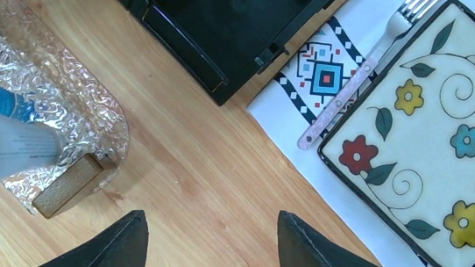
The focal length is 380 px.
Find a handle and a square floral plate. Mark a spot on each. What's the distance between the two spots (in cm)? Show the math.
Handle: at (339, 100), depth ~ 37.7 cm
Square floral plate: at (456, 138), depth ~ 38.9 cm
Difference across the image ~ 13.1 cm
Depth difference = 38.9 - 37.7 = 1.2 cm
Total distance = sqrt(difference across the image**2 + depth difference**2) = sqrt(13.1**2 + 1.2**2) = 13.2 cm
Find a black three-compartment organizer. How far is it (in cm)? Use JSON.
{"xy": [223, 14], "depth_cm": 37.3}
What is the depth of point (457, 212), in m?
0.392
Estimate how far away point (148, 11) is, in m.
0.327
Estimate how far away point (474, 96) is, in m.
0.387
